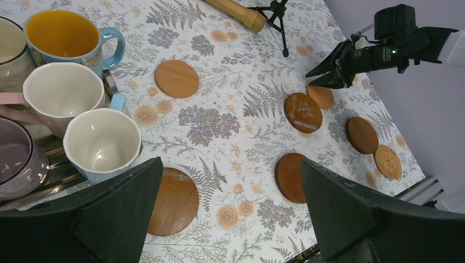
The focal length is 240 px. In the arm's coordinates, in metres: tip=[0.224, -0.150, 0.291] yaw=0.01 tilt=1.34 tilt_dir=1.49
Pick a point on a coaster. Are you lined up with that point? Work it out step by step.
Coaster: pixel (176, 203)
Spot straight below the gripper: (166, 213)
Gap right in the picture ≈ 0.014 m
Gap up in the picture ≈ 0.018 m
Picture right, in the arm's axes = (cos(yaw), sin(yaw)) = (cos(0.01), sin(0.01)) = (1.000, 0.010)
Picture up, in the arm's axes = (-sin(yaw), cos(yaw)) = (-0.010, 1.000)
Move = gap right × picture right + gap up × picture up = 0.014 × (1.000, 0.010) + 0.018 × (-0.010, 1.000) = (0.014, 0.018) m
Target = tip + move = (0.224, -0.150) + (0.014, 0.018) = (0.238, -0.132) m
Distance to move = √(0.014² + 0.018²) = 0.023 m
Lined up (within 0.02 m)? 0.023 ≥ 0.02, so no
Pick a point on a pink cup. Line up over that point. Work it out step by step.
Pink cup: pixel (63, 92)
Spot straight below the gripper: (166, 213)
Gap right in the picture ≈ -0.172 m
Gap up in the picture ≈ 0.147 m
Picture right, in the arm's axes = (cos(yaw), sin(yaw)) = (cos(0.01), sin(0.01)) = (1.000, 0.010)
Picture up, in the arm's axes = (-sin(yaw), cos(yaw)) = (-0.010, 1.000)
Move = gap right × picture right + gap up × picture up = -0.172 × (1.000, 0.010) + 0.147 × (-0.010, 1.000) = (-0.173, 0.145) m
Target = tip + move = (0.224, -0.150) + (-0.173, 0.145) = (0.051, -0.005) m
Distance to move = √((-0.173)² + 0.145²) = 0.226 m
Lined up before moving (within 0.02 m)? 0.226 ≥ 0.02, so no
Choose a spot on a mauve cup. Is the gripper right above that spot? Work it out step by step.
Mauve cup: pixel (13, 181)
Spot straight below the gripper: (166, 213)
Gap right in the picture ≈ -0.183 m
Gap up in the picture ≈ 0.018 m
Picture right, in the arm's axes = (cos(yaw), sin(yaw)) = (cos(0.01), sin(0.01)) = (1.000, 0.010)
Picture up, in the arm's axes = (-sin(yaw), cos(yaw)) = (-0.010, 1.000)
Move = gap right × picture right + gap up × picture up = -0.183 × (1.000, 0.010) + 0.018 × (-0.010, 1.000) = (-0.183, 0.016) m
Target = tip + move = (0.224, -0.150) + (-0.183, 0.016) = (0.041, -0.134) m
Distance to move = √((-0.183)² + 0.016²) = 0.184 m
Lined up (within 0.02 m)? 0.184 ≥ 0.02, so no
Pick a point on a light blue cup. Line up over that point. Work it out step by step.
Light blue cup: pixel (65, 39)
Spot straight below the gripper: (166, 213)
Gap right in the picture ≈ -0.192 m
Gap up in the picture ≈ 0.235 m
Picture right, in the arm's axes = (cos(yaw), sin(yaw)) = (cos(0.01), sin(0.01)) = (1.000, 0.010)
Picture up, in the arm's axes = (-sin(yaw), cos(yaw)) = (-0.010, 1.000)
Move = gap right × picture right + gap up × picture up = -0.192 × (1.000, 0.010) + 0.235 × (-0.010, 1.000) = (-0.194, 0.233) m
Target = tip + move = (0.224, -0.150) + (-0.194, 0.233) = (0.030, 0.083) m
Distance to move = √((-0.194)² + 0.233²) = 0.303 m
Lined up before moving (within 0.02 m)? 0.303 ≥ 0.02, so no
